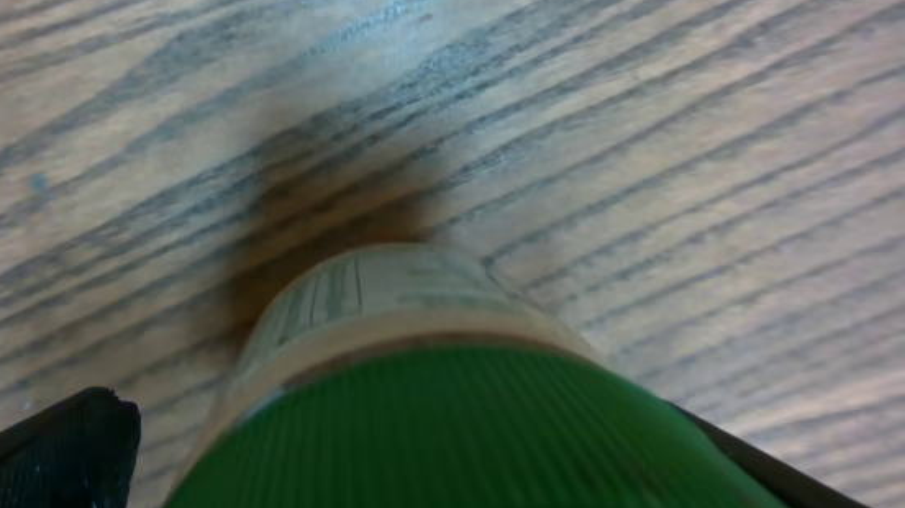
[request] How far left or right of the fingertips is the green-lidded jar (cm)?
[reply] 0.5 cm to the right
[request] Up or down from the gripper's aim in the wrist cam: how far to the green-lidded jar (cm)?
[reply] 3.1 cm up
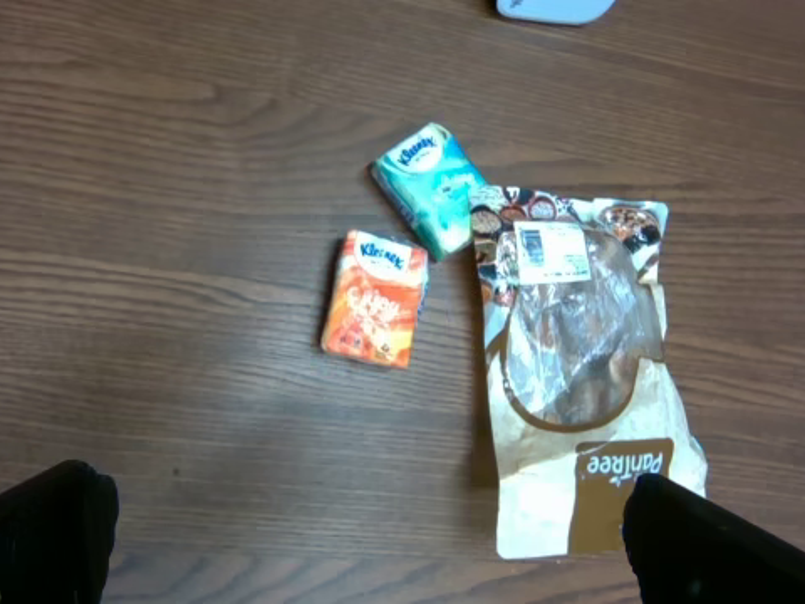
[request] How far left or right of the fingertips is the teal packet near [428, 178] (cm)?
[reply] 3.8 cm to the right
